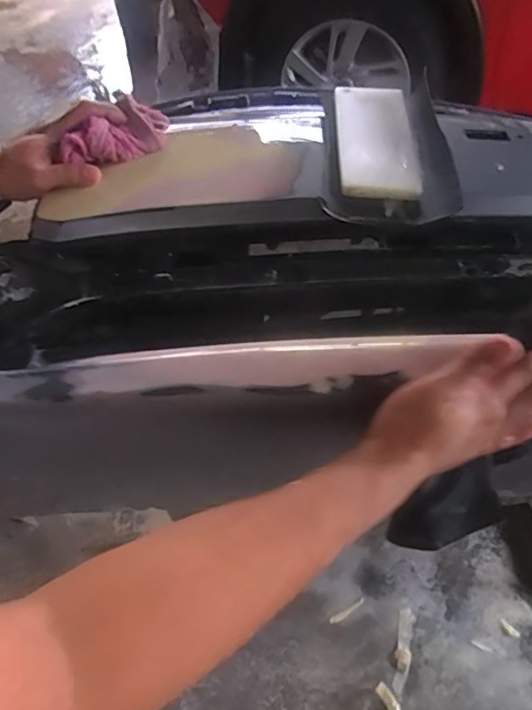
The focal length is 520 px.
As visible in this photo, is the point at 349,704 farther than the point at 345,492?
Yes

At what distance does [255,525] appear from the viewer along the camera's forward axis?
0.314 meters

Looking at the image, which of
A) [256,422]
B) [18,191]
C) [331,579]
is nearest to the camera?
[256,422]

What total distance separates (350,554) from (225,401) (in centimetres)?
92.8

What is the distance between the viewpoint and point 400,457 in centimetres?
33.9

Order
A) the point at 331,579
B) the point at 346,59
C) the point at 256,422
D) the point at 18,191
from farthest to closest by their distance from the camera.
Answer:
the point at 346,59
the point at 331,579
the point at 18,191
the point at 256,422

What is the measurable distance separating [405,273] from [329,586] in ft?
2.983

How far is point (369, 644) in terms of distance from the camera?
1082 millimetres

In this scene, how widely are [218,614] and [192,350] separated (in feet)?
0.607

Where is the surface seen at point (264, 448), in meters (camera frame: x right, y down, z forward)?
(-0.001, 0.078, 0.434)

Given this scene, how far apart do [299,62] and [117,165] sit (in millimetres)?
1639

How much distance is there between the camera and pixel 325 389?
381mm

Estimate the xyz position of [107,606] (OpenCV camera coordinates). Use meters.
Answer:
(-0.083, 0.132, 0.275)

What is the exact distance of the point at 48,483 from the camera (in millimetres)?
452

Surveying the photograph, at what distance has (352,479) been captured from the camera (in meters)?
0.337

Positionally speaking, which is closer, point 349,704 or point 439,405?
point 439,405

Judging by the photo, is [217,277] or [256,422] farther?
[217,277]

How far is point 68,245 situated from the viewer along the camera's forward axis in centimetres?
53.1

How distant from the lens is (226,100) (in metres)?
0.764

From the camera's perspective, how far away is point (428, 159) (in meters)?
0.516

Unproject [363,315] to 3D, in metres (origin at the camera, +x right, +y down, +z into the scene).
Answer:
(0.088, -0.035, 0.474)

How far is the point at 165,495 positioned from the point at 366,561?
845mm

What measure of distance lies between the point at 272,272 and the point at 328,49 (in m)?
1.754
